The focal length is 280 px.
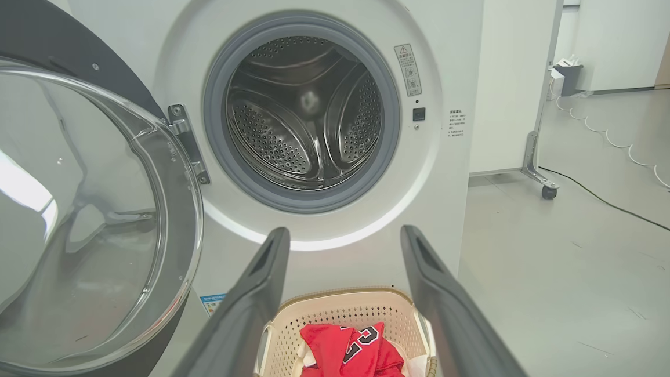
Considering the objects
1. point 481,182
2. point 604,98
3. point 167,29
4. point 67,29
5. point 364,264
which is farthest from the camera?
point 604,98

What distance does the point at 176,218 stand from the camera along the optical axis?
0.365 metres

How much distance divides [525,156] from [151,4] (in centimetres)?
134.8

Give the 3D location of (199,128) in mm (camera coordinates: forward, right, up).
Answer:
(474, -224, 99)

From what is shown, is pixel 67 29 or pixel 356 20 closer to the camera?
pixel 67 29

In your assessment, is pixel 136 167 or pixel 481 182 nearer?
pixel 136 167

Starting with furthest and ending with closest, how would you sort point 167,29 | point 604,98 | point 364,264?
point 604,98, point 364,264, point 167,29

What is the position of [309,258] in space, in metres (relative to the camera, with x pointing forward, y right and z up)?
(0.593, -0.053, -0.149)

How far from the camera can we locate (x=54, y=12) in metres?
0.274

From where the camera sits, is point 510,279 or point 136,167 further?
point 510,279

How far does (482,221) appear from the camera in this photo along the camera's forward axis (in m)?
1.118

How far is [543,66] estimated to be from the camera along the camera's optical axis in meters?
1.058

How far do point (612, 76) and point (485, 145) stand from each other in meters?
1.978

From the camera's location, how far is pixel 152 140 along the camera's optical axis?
334mm

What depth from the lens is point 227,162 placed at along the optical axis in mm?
500

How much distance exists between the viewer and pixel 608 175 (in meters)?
1.188

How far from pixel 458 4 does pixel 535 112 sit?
978 mm

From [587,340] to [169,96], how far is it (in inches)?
41.15

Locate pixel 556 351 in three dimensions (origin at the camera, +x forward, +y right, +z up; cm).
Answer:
(61.4, 51.8, -38.1)

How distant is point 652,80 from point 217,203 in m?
3.355

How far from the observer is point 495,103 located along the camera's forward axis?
44.07 inches

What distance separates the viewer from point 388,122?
0.489 metres

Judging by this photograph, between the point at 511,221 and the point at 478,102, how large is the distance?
49.0 cm
